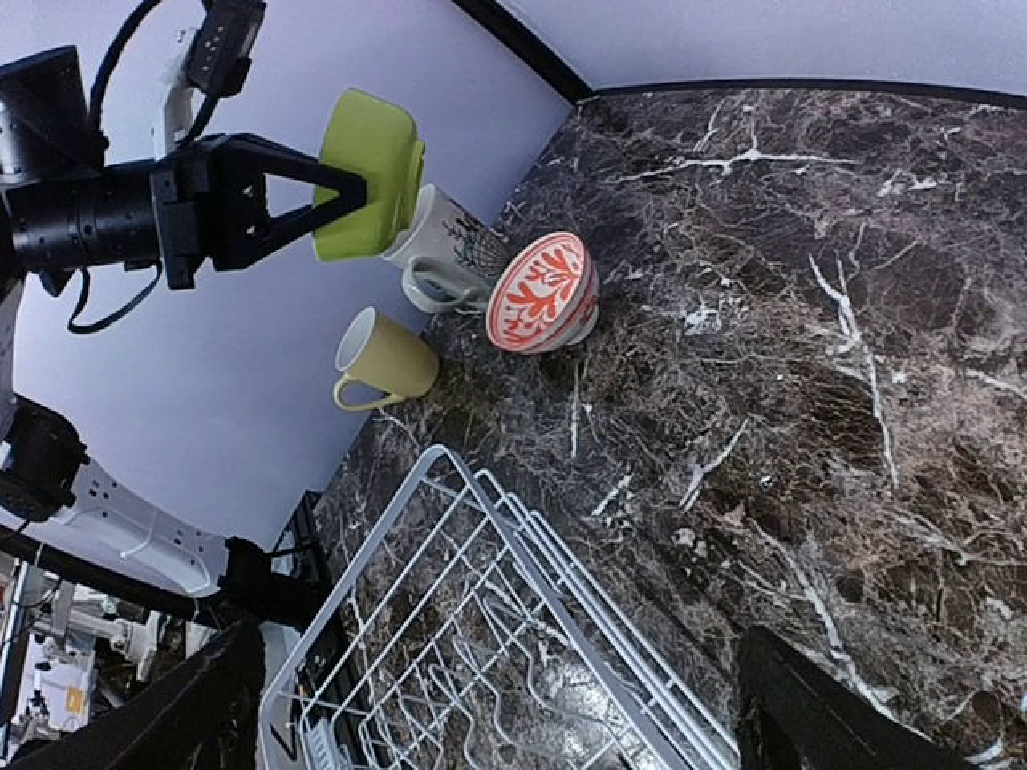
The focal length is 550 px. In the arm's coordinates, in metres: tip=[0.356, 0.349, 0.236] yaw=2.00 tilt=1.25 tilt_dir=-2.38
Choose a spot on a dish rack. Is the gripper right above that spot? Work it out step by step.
Dish rack: at (490, 656)
Where the gripper would land: (817, 680)
Error right in the picture ≈ -0.240 m
Error up in the picture ≈ 0.059 m
Picture right, in the arm's axes = (cos(yaw), sin(yaw)) = (cos(2.00), sin(2.00)) = (-0.416, 0.909)
Picture up, in the arm's axes = (-sin(yaw), cos(yaw)) = (-0.909, -0.416)
Move = error right * picture right + error up * picture up = -0.240 * (-0.416, 0.909) + 0.059 * (-0.909, -0.416) = (0.046, -0.243) m
Goal = tip + move = (0.356, 0.349) + (0.046, -0.243) = (0.402, 0.106) m
Length of the move = sqrt(0.046^2 + (-0.243)^2) = 0.247 m
Lined up (within 0.02 m)? 0.247 >= 0.02, so no
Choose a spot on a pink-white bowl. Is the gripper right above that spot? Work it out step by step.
Pink-white bowl: at (539, 295)
Where the gripper would land: (817, 680)
Error right in the picture ≈ -0.132 m
Error up in the picture ≈ 0.339 m
Picture right, in the arm's axes = (cos(yaw), sin(yaw)) = (cos(2.00), sin(2.00)) = (-0.416, 0.909)
Picture up, in the arm's axes = (-sin(yaw), cos(yaw)) = (-0.909, -0.416)
Move = error right * picture right + error up * picture up = -0.132 * (-0.416, 0.909) + 0.339 * (-0.909, -0.416) = (-0.253, -0.261) m
Goal = tip + move = (0.356, 0.349) + (-0.253, -0.261) = (0.103, 0.088) m
Length of the move = sqrt((-0.253)^2 + (-0.261)^2) = 0.363 m
Lined up (within 0.02 m)? 0.363 >= 0.02, so no
